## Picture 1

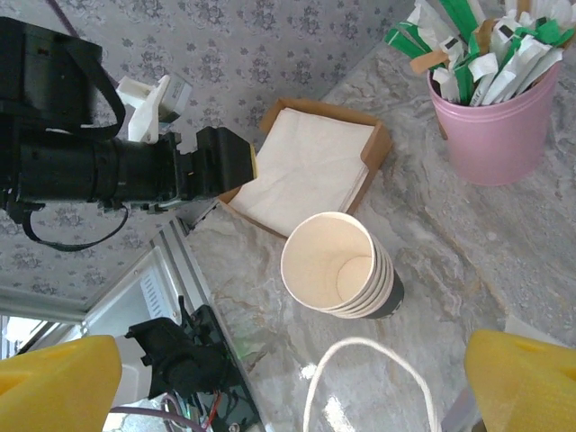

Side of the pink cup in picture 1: right.
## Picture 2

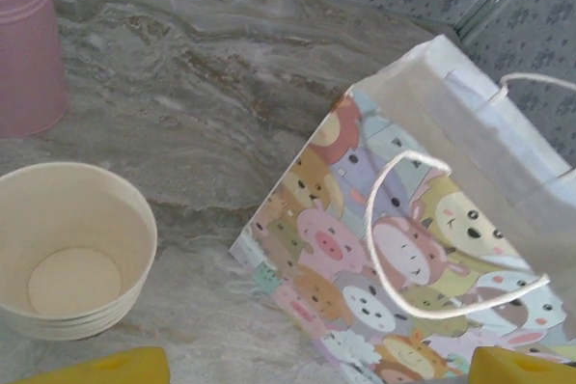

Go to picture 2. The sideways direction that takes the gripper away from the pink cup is right.
